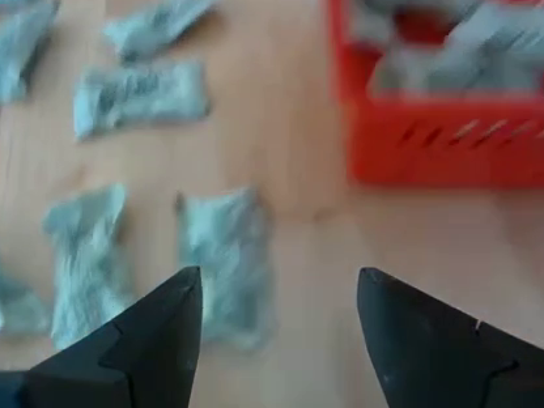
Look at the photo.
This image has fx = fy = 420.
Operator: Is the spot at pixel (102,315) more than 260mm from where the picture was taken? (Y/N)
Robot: N
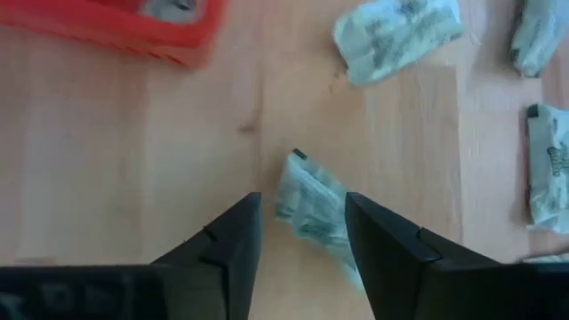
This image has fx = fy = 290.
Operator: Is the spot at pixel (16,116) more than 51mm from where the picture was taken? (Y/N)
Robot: Y
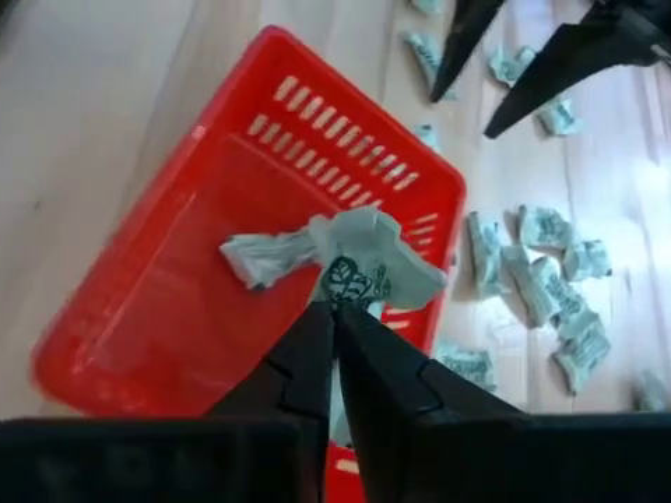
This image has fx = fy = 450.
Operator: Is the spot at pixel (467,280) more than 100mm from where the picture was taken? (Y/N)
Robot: Y
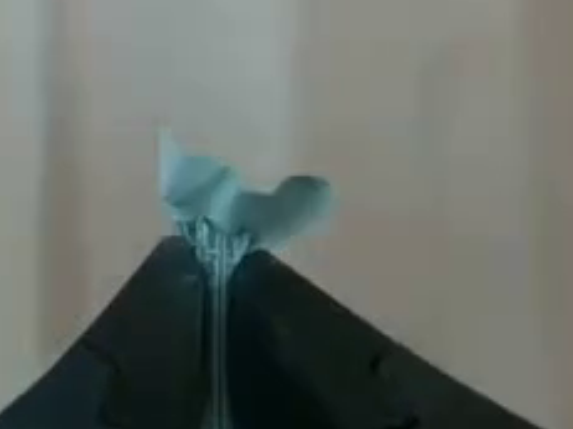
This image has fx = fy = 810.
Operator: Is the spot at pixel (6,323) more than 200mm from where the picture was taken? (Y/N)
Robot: N
